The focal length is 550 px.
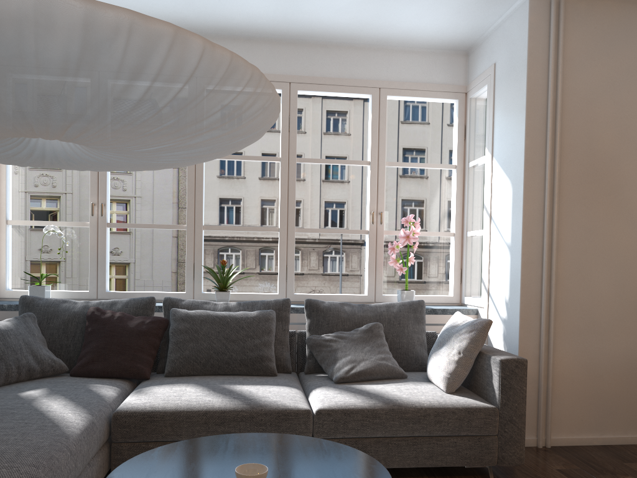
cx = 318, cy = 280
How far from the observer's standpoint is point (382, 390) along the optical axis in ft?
9.76

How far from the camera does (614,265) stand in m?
3.48

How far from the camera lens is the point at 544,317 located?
339cm

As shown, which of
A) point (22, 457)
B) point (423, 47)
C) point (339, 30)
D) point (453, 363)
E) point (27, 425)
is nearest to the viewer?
point (22, 457)

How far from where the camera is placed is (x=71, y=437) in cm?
215

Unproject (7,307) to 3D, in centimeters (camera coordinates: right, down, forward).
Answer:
(-206, 18, 364)

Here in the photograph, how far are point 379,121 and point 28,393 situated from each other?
302 centimetres

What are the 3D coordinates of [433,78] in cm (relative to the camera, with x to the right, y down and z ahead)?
(89, -157, 427)

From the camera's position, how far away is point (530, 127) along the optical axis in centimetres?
338

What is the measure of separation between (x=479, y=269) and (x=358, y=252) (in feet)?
96.2

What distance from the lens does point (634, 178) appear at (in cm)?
347

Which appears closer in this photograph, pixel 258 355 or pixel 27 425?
pixel 27 425

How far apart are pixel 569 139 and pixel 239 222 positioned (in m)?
56.7

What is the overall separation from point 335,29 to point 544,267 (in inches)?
86.5

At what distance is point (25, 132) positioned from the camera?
1474 millimetres

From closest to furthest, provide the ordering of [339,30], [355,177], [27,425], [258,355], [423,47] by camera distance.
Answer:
1. [27,425]
2. [258,355]
3. [339,30]
4. [423,47]
5. [355,177]

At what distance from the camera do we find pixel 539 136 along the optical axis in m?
3.39

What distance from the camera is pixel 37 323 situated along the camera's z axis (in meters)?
3.32

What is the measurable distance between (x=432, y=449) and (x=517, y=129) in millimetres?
2059

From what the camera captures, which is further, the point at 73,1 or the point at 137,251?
the point at 137,251

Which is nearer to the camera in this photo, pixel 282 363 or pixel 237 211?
pixel 282 363

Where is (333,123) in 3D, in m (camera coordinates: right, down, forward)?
(1.52, -16.31, 57.23)

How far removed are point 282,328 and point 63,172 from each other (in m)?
61.7
